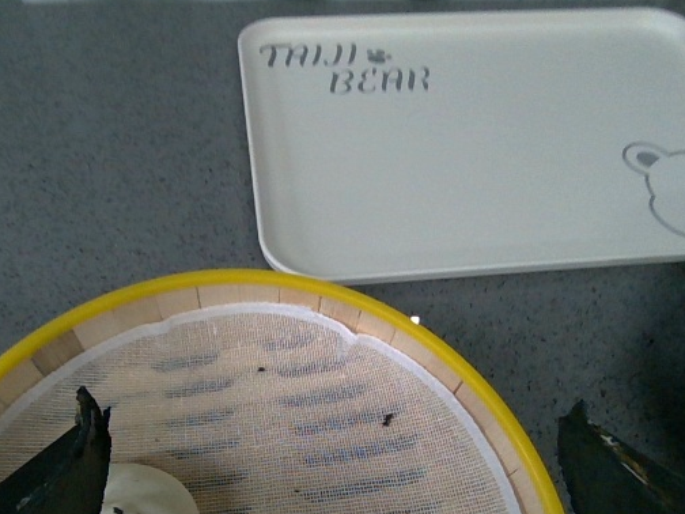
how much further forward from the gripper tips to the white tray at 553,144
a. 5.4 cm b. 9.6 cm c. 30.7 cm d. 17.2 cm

c

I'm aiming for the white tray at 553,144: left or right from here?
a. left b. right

b

